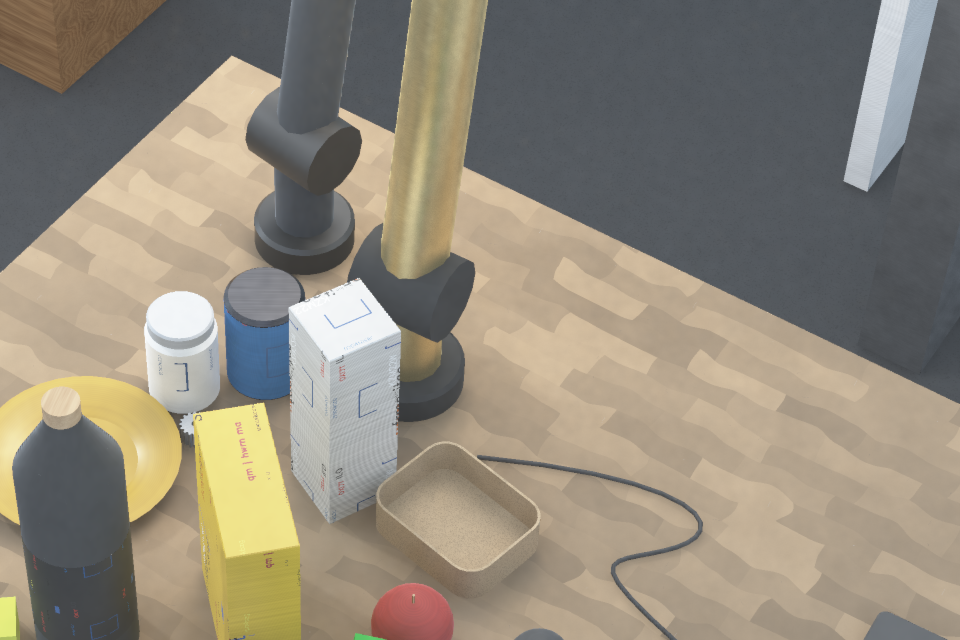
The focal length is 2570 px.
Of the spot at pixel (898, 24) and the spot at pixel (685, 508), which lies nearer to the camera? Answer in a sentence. Comparing the spot at pixel (898, 24) with the spot at pixel (685, 508), the nearer to the camera is the spot at pixel (685, 508).
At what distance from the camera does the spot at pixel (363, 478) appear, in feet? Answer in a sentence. The z-distance from the camera to the spot at pixel (363, 478) is 7.5ft.
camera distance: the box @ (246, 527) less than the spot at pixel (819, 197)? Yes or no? yes
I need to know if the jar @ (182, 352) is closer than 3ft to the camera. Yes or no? no
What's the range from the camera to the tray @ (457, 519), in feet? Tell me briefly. The distance between the lens and the tray @ (457, 519) is 7.6ft.
